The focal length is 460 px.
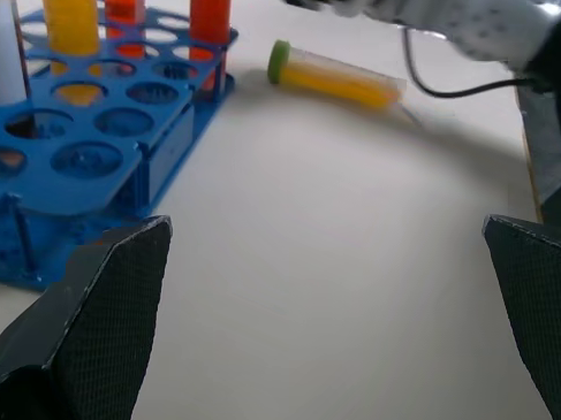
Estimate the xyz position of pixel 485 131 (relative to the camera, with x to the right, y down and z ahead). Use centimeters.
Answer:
(18.5, -7.1, 40.1)

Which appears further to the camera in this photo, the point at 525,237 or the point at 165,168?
the point at 165,168

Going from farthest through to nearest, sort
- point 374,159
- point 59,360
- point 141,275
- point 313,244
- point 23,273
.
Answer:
point 374,159
point 313,244
point 23,273
point 141,275
point 59,360

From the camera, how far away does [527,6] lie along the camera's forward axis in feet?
0.926

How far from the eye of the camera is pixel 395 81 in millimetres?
399

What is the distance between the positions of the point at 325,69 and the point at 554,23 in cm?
17.8

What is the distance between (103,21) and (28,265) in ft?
0.694

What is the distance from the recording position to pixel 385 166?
32.5cm

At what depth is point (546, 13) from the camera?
0.926 ft

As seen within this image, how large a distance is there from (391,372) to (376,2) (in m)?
0.240

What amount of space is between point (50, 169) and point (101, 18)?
19.0 cm

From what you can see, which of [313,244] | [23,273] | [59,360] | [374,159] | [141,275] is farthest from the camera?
[374,159]

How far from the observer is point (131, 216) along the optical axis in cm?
23.3

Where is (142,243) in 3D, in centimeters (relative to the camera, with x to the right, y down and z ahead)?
(-2.6, 0.6, 8.6)

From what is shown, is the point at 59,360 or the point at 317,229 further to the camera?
the point at 317,229

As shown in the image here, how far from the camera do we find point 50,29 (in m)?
0.268

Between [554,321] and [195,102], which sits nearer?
[554,321]

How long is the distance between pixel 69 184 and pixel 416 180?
0.226 metres

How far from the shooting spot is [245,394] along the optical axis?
0.176 metres

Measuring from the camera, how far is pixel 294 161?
0.309 m

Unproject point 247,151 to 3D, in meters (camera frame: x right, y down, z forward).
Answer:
(-0.023, -0.040, 0.309)

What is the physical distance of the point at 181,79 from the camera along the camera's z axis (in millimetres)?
272

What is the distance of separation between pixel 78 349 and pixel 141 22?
0.331 m
